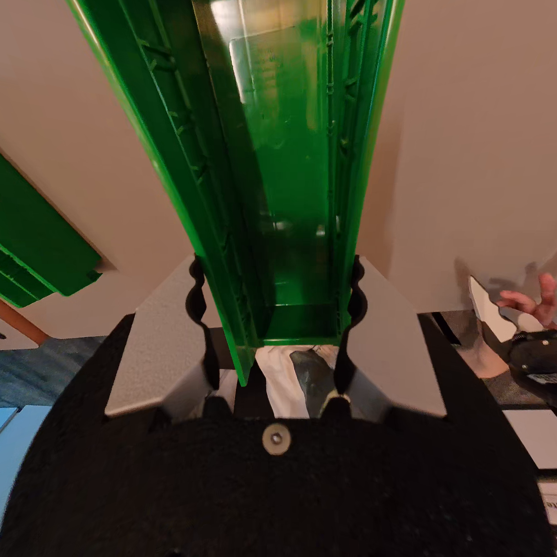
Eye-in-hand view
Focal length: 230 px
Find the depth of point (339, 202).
The depth is 148 millimetres.
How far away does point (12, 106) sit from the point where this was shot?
About 283 millimetres from the camera.
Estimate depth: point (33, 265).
Its depth is about 319 millimetres.
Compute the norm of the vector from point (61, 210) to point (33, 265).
105 millimetres
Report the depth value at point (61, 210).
The camera is 370 millimetres from point (61, 210).
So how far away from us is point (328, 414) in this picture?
The depth is 58 millimetres.
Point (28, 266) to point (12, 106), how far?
Around 195 millimetres, point to point.
